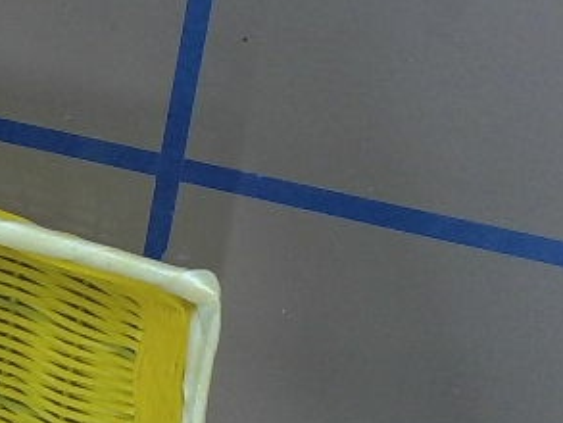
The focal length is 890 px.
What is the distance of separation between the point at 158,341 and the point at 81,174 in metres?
0.083

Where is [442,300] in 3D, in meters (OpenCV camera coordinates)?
(0.064, 0.036, 0.364)

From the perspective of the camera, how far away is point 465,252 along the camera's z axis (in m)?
0.359

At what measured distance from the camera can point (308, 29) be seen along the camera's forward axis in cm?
34.7

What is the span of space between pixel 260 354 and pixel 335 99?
4.44 inches

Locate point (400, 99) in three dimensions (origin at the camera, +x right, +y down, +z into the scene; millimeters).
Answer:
(46, -44, 349)

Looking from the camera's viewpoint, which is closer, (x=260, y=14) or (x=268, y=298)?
(x=260, y=14)

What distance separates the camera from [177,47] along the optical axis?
355 millimetres

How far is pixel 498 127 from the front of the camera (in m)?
0.347

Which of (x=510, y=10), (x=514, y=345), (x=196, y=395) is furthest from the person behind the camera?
(x=514, y=345)

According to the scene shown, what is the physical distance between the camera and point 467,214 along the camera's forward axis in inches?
13.98

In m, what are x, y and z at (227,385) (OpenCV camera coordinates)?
(-0.023, 0.075, 0.384)

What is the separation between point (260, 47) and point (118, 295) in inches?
4.62

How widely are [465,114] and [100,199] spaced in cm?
15.3

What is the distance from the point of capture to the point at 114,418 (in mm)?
377

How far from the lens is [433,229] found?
35.8 cm

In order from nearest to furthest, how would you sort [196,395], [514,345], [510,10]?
1. [196,395]
2. [510,10]
3. [514,345]

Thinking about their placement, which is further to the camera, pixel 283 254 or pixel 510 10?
pixel 283 254

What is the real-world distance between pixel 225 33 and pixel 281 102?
0.116 feet

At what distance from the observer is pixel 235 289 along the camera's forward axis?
0.374 m

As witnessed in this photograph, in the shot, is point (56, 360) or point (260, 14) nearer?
point (260, 14)

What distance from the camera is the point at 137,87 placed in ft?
1.183

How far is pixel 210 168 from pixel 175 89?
0.116ft
